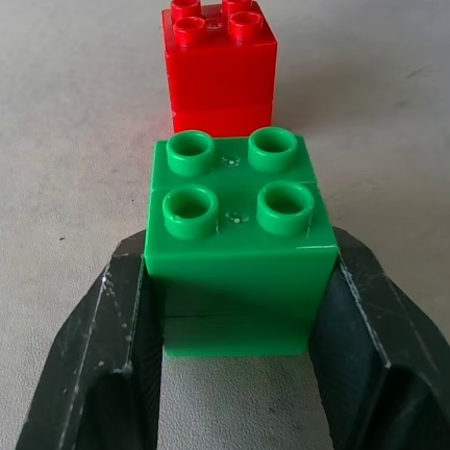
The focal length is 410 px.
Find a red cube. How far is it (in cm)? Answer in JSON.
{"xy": [219, 66], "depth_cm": 11.0}
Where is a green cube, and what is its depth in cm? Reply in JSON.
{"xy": [235, 238], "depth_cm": 7.1}
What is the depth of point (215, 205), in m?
0.071
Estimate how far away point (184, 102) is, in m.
0.118
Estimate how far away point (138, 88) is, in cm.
16.6
